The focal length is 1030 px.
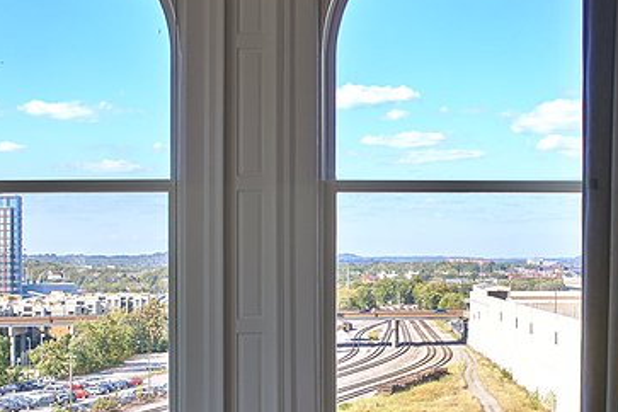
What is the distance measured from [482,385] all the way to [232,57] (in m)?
1.56

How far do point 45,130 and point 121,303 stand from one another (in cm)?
73

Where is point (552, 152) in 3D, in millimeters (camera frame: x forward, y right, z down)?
(3896, 933, -207)

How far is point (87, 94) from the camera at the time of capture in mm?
4071

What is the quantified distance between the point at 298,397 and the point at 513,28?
5.35ft

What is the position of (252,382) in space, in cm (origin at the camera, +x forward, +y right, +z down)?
(385, -21, 66)

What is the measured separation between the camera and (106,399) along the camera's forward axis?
399cm

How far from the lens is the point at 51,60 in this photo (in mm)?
4090

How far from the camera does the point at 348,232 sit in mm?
3938

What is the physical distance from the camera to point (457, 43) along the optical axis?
3.96 m

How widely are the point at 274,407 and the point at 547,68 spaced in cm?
166

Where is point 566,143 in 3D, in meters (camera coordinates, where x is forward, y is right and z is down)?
(3.89, 0.98, -0.24)

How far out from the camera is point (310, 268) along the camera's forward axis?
385 cm

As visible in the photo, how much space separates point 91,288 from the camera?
4.04m

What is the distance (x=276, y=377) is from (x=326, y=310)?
12.3 inches

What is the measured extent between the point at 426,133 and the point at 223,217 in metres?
0.84

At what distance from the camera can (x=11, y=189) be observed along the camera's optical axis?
13.3ft

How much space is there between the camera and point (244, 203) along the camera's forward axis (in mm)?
3888
